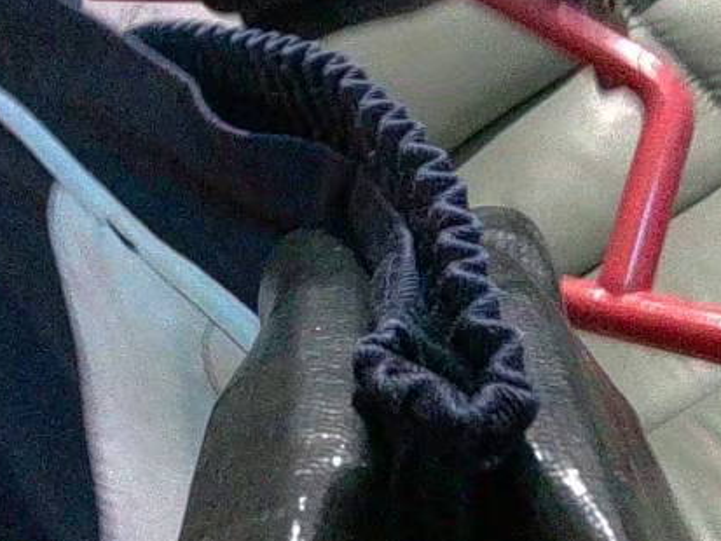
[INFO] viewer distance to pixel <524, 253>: 7.7 centimeters.
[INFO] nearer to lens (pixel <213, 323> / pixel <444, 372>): Pixel <444, 372>.
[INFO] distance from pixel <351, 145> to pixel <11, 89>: 11.7 centimeters.
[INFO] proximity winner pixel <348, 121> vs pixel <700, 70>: Pixel <348, 121>.
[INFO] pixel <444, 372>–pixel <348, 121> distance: 3.7 centimeters.
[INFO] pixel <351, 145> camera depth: 8.7 centimeters.
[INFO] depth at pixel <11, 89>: 16.5 centimeters.
